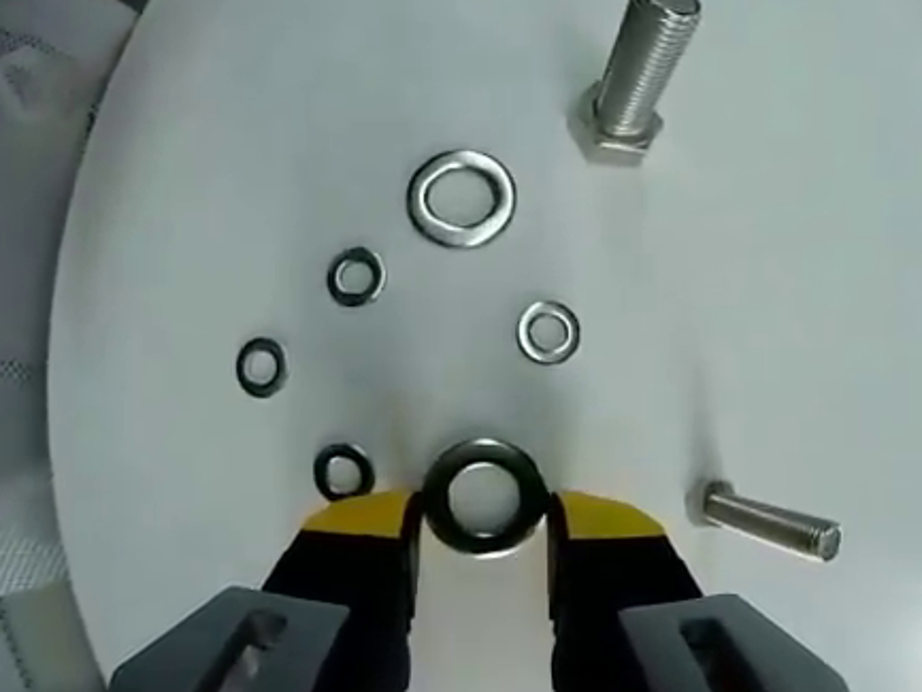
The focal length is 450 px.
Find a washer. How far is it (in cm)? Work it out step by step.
Pixel: (441, 233)
Edges: (407, 199), (514, 199)
Apparent span = 514 − 407 = 107 px
Real span ≈ 3.4 cm
Distance from the camera = focal length × real span / apparent span = 450 × 3.4 / 107 = 14.3 cm
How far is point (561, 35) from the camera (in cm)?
16.1
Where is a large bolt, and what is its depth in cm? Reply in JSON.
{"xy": [616, 122], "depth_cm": 13.0}
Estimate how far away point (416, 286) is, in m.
0.136
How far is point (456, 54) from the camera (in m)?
0.159
